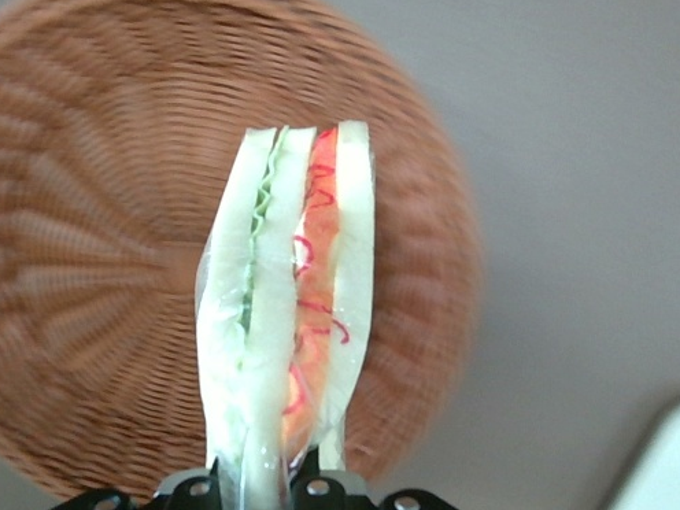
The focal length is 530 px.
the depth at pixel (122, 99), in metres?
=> Its depth is about 0.292 metres.
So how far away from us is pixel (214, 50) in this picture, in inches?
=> About 10.9 inches from the camera.
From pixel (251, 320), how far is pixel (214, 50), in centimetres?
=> Roughly 19.0 centimetres.
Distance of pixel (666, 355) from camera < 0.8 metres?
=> Yes.
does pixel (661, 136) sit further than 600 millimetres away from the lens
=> No.
